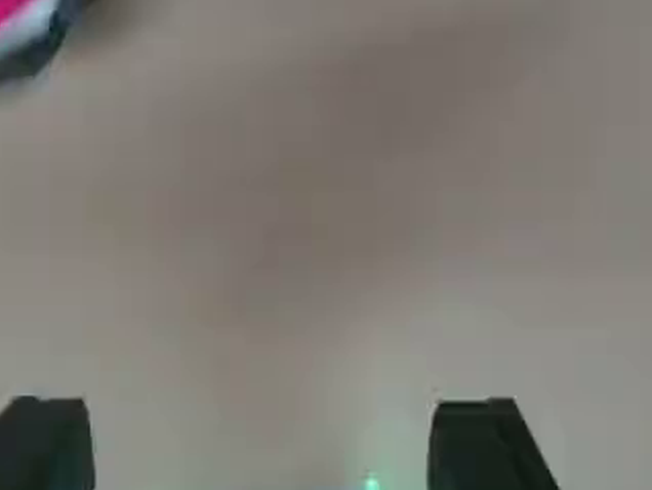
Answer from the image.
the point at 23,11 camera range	0.36 meters
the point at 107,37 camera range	0.44 meters
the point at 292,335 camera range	0.56 meters
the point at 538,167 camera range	0.48 meters
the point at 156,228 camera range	0.51 meters
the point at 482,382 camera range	0.58 meters
